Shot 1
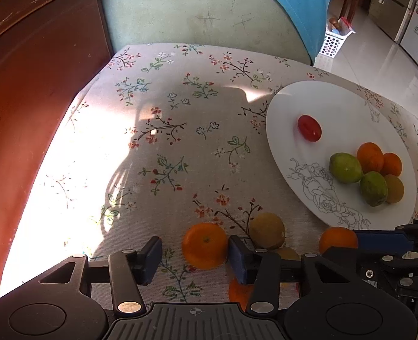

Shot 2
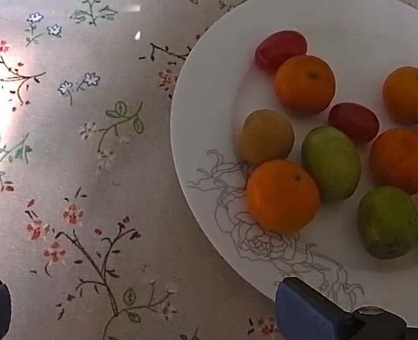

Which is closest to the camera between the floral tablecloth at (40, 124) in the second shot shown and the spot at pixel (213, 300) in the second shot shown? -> the spot at pixel (213, 300) in the second shot shown
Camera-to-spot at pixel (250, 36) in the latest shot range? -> approx. 0.253 meters
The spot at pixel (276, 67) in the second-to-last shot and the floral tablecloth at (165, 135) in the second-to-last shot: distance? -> approx. 0.173 meters
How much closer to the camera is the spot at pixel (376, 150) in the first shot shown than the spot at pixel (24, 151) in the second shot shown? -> 0.051 meters
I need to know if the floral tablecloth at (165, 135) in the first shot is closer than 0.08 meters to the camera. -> no
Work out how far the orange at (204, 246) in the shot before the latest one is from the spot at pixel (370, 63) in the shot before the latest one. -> approx. 1.708 meters
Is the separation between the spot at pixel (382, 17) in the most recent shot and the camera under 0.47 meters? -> yes
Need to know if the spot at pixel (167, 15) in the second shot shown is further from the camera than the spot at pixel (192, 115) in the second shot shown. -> yes
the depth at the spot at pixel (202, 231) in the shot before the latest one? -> approx. 0.134 meters
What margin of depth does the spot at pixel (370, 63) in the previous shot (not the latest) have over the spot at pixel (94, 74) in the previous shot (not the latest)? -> approx. 0.876 meters
